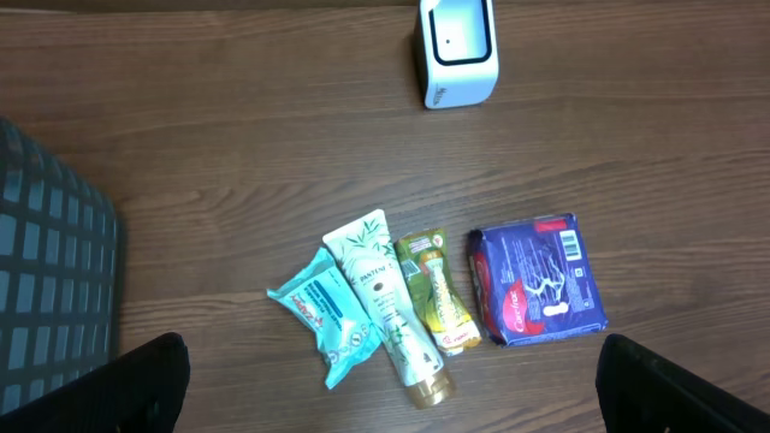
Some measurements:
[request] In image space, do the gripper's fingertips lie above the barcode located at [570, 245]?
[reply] No.
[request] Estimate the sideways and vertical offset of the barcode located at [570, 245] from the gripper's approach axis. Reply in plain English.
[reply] The sideways and vertical offset from the gripper's axis to the barcode located at [570, 245] is 20.3 centimetres to the right and 14.4 centimetres down.
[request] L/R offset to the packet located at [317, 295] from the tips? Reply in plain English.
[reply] Measured left/right from the fingertips, the packet located at [317, 295] sits 7.4 centimetres to the left.
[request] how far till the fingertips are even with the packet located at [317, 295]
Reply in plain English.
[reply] Along where the gripper points, the separation between its tips and the packet located at [317, 295] is 26.7 centimetres.
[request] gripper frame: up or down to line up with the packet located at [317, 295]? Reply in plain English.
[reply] In the end effector's frame, pointing straight at the packet located at [317, 295] requires the gripper to move down.
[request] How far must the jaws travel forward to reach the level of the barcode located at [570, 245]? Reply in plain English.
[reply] The barcode located at [570, 245] lies ahead of the gripper tips, along the gripper axis, by 30.1 centimetres.
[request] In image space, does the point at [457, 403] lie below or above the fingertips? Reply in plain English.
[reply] The point at [457, 403] appears below the fingertips in the photo.
